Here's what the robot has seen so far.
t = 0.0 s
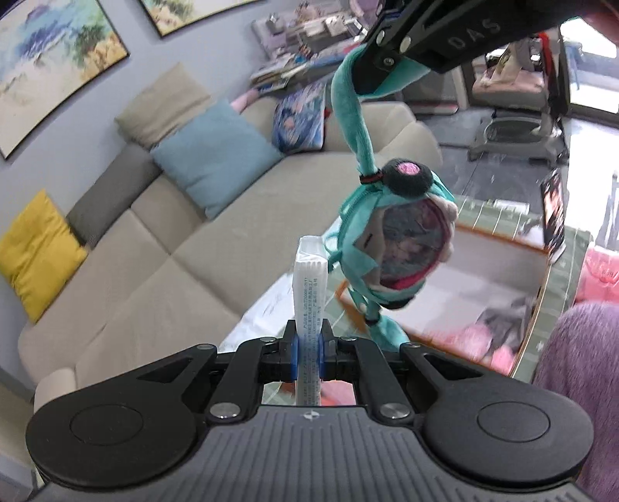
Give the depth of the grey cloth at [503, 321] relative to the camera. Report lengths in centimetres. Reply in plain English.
Along the camera's viewing axis, the grey cloth at [503, 321] is 36.0 centimeters out.
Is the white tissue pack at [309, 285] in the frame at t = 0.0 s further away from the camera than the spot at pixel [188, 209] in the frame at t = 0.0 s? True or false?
false
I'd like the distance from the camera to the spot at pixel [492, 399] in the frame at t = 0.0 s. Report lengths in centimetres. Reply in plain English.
The image puts the spot at pixel [492, 399] in the frame at t = 0.0 s at a depth of 5.5 centimeters.
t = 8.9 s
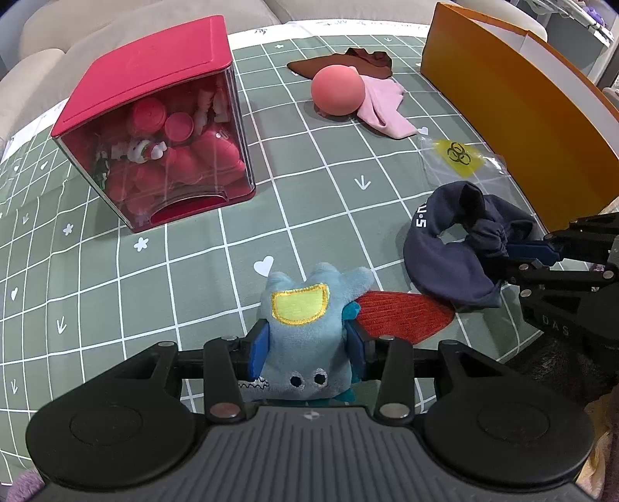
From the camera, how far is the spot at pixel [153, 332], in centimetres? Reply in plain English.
In this image, the depth of the spot at pixel [153, 332] is roughly 17.7 centimeters.
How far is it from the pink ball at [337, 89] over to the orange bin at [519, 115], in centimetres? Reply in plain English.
distance from the pink ball at [337, 89] to the orange bin at [519, 115] is roughly 18.3 centimeters
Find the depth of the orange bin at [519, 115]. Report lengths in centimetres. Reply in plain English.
Relative to the camera, the orange bin at [519, 115] sits at a depth of 20.3 centimeters.
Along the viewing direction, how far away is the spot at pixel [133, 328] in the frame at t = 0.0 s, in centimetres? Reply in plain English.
Judging by eye, the spot at pixel [133, 328] in the frame at t = 0.0 s is 84.0 centimeters from the camera.
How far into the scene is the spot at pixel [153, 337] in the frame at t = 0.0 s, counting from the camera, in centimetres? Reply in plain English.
The range from the camera to the spot at pixel [153, 337] in the frame at t = 0.0 s is 76.2 centimeters.
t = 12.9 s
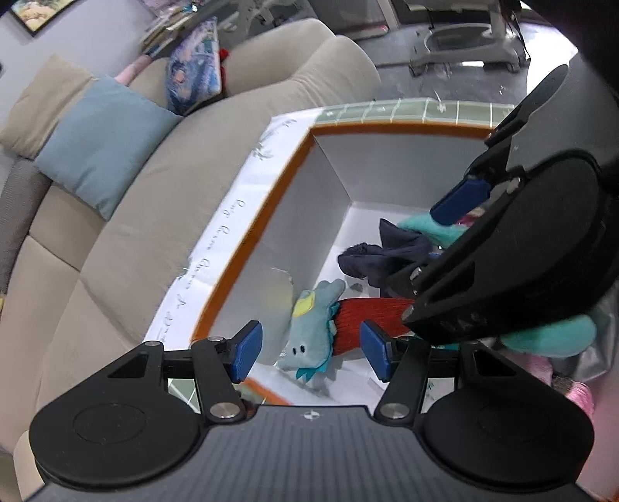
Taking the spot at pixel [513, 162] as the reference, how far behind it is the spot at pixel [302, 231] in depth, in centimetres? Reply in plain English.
Taking the spot at pixel [513, 162] as the reference, the spot at pixel [302, 231] is farther away by 18.4 centimeters.
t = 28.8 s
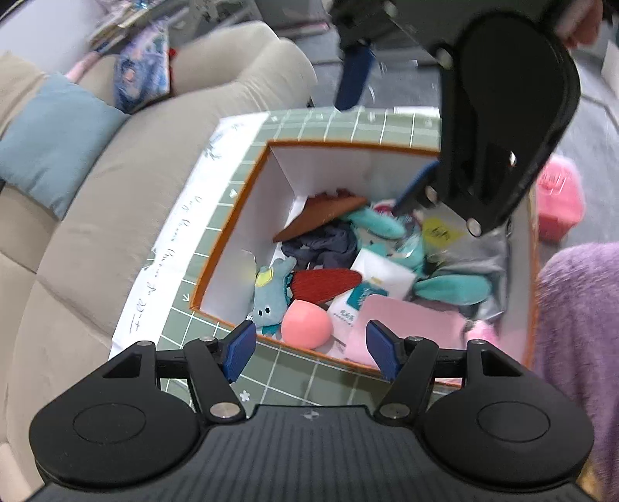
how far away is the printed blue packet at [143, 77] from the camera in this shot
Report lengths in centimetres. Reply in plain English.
The printed blue packet at [143, 77] appears at a camera distance of 71.7 centimeters.
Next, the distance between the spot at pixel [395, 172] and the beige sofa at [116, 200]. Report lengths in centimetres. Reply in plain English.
The spot at pixel [395, 172] and the beige sofa at [116, 200] sit about 61.9 centimeters from each other.
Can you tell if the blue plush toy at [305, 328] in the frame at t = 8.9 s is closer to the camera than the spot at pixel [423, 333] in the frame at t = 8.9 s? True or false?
true
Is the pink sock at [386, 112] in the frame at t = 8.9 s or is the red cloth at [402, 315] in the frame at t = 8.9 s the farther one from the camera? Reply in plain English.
For the pink sock at [386, 112] in the frame at t = 8.9 s versus the red cloth at [402, 315] in the frame at t = 8.9 s, the deeper object is the pink sock.
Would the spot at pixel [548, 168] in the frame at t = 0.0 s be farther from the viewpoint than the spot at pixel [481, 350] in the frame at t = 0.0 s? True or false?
true
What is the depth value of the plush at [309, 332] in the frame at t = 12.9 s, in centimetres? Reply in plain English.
Along the camera's viewing axis, the plush at [309, 332] in the frame at t = 12.9 s is 23.1 centimeters out.
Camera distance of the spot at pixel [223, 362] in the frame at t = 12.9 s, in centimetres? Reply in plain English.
The range from the camera to the spot at pixel [223, 362] in the frame at t = 12.9 s is 8.9 centimeters.
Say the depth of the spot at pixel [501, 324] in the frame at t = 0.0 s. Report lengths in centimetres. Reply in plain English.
Seen from the camera, the spot at pixel [501, 324] in the frame at t = 0.0 s lies at a depth of 36.0 centimeters.
